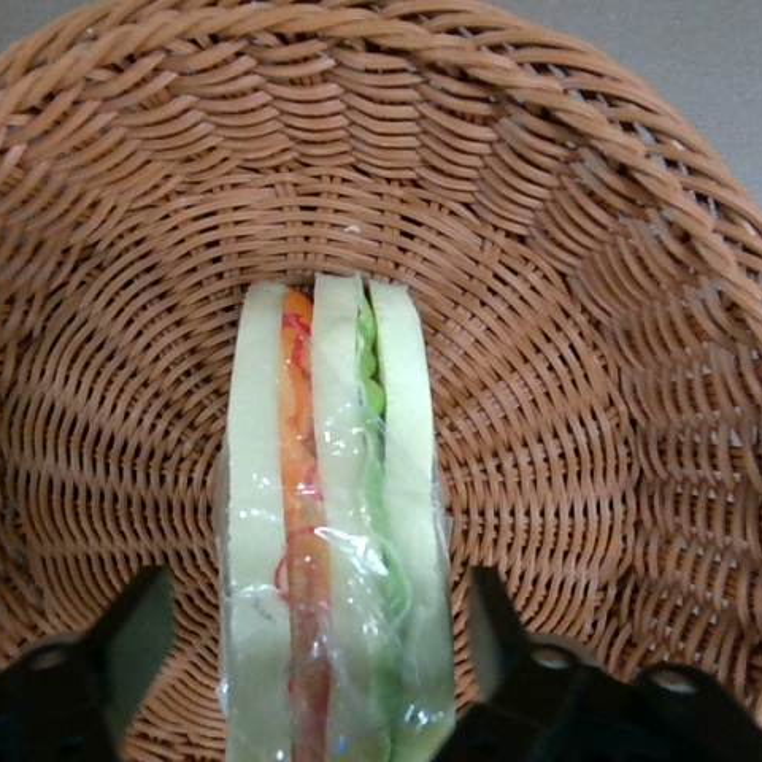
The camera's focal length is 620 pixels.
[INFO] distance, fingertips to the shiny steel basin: Shiny steel basin not found.
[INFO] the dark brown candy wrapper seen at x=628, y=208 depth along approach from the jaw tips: Not in frame.
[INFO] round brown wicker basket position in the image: x=573, y=319
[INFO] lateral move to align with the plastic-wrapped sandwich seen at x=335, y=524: 5 millimetres to the right.
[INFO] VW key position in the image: VW key not found.
